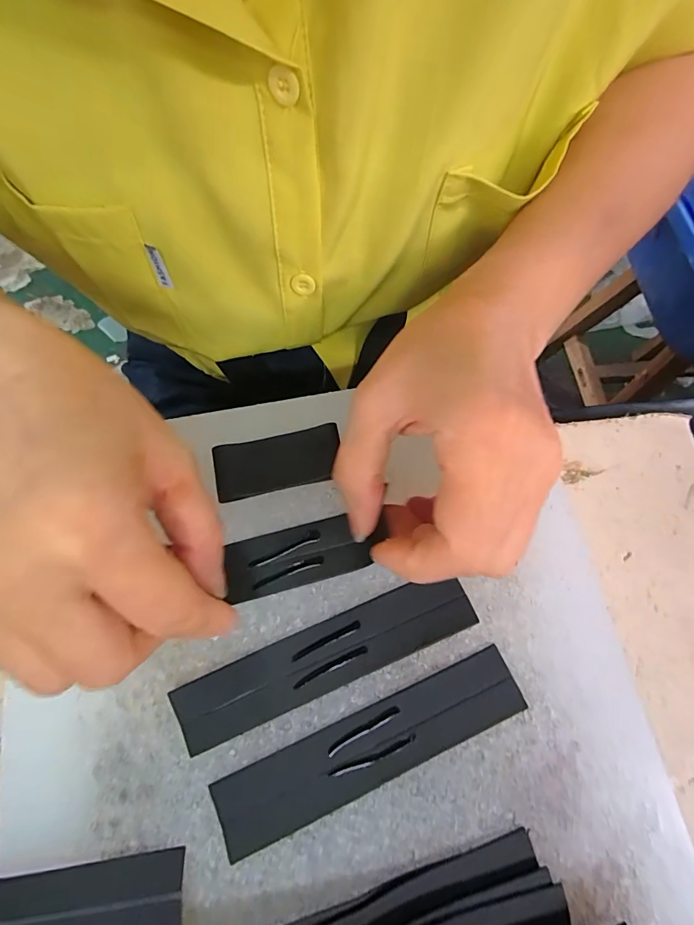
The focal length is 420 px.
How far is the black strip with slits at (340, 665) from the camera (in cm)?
17.5
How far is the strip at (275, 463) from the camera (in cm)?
19.8
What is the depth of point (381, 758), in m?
0.164
